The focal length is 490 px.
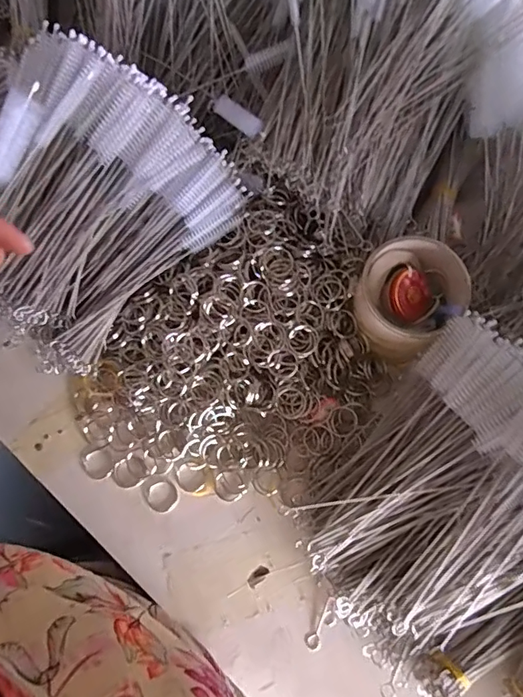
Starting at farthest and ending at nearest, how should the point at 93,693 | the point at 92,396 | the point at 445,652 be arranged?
the point at 92,396 → the point at 445,652 → the point at 93,693

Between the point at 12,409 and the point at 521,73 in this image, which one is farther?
the point at 12,409

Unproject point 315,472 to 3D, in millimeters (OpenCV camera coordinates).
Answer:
(44, 102, 405)

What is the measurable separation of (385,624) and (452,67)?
41.6cm

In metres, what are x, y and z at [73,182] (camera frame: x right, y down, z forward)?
(-0.142, -0.125, 0.371)

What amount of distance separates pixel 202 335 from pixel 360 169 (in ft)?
0.601

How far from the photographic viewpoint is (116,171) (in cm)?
37.5

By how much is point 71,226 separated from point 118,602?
0.879 feet

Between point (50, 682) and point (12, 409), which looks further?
point (12, 409)

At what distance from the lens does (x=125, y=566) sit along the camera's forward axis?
39.2 cm

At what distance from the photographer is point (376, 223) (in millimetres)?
418

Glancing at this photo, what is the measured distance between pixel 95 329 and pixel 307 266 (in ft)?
0.599

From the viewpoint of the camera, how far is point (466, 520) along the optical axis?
326 millimetres

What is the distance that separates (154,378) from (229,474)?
0.100 m

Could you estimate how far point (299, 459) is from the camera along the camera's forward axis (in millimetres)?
409

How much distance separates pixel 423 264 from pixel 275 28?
0.791 ft

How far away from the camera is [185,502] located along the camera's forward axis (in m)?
0.404

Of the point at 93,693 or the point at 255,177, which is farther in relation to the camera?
the point at 255,177

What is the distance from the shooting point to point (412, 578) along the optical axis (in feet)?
1.131

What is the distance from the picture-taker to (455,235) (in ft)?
1.442

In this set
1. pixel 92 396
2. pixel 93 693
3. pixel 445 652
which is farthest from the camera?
pixel 92 396

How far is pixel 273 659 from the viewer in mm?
375

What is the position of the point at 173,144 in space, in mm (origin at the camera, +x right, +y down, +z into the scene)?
(-66, -154, 372)
